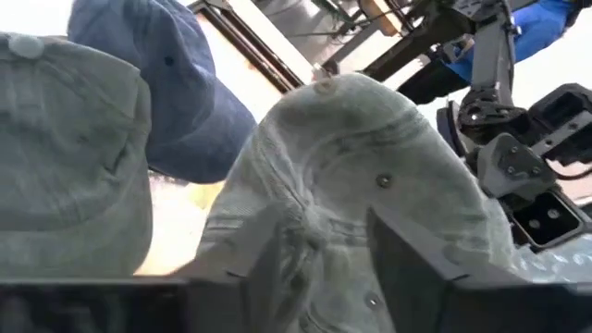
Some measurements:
Which direction, right or left in the image, do you nudge the cap at pixel (144, 30) to move it nearer the top button at pixel (25, 45)?
left
Which way, right or left, would the top button at pixel (25, 45) travel in the picture if someone kicked it straight away from the cap at pixel (144, 30)?
left
